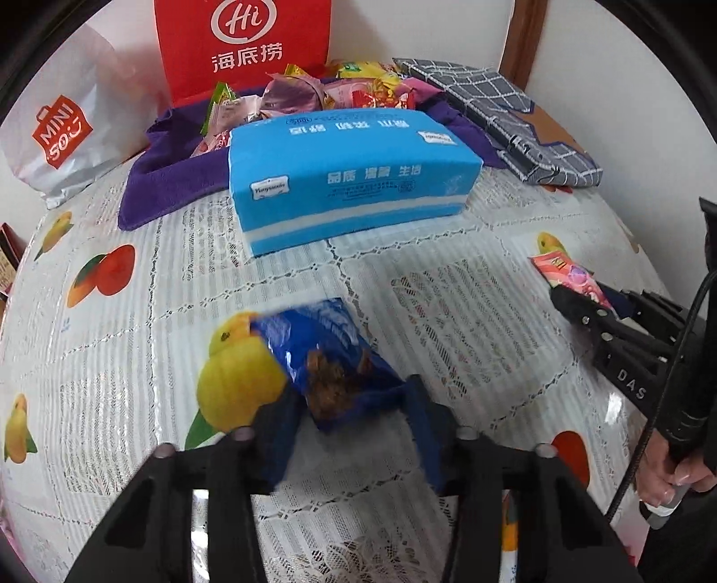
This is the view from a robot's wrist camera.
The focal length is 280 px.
Q: The surface at (210, 241) or the surface at (563, 193): which one is nearer the camera? Return JSON.
A: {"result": "surface at (210, 241)"}
Q: The surface at (430, 337) or the surface at (403, 110): which one is nearer the camera? Return JSON.
A: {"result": "surface at (430, 337)"}
Q: The surface at (163, 147) or the surface at (237, 360): which one is nearer the camera? Return JSON.
A: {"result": "surface at (237, 360)"}
Q: Depth reading at the surface at (265, 101)? In cm, please. A rough figure will do. Return JSON.
A: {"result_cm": 17}
